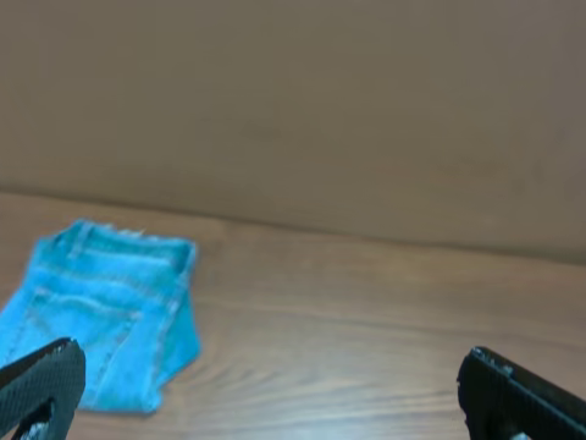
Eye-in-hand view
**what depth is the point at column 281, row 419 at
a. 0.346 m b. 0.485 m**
b

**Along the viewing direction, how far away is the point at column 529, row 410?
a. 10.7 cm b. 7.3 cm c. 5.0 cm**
b

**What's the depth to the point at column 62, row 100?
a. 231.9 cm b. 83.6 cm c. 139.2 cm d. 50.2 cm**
d

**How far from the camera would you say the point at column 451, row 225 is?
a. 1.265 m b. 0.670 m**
b

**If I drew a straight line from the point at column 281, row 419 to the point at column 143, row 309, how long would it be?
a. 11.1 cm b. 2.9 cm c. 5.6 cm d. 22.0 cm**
d

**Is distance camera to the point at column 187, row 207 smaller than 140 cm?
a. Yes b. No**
a

